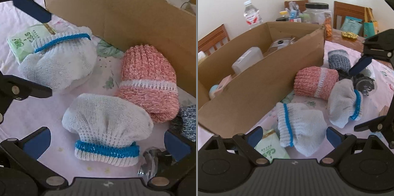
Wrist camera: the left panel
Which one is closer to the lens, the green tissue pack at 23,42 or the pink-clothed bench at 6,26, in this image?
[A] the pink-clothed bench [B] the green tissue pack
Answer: [B] the green tissue pack
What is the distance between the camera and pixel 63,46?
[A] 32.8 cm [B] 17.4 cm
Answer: [B] 17.4 cm
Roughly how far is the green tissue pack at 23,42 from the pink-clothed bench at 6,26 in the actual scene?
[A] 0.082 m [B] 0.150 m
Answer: [A] 0.082 m
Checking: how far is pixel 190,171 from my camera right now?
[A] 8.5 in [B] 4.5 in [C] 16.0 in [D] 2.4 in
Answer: [D] 2.4 in
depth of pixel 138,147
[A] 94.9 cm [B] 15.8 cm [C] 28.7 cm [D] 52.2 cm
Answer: [B] 15.8 cm
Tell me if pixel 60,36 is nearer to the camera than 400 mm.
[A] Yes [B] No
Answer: [A] Yes
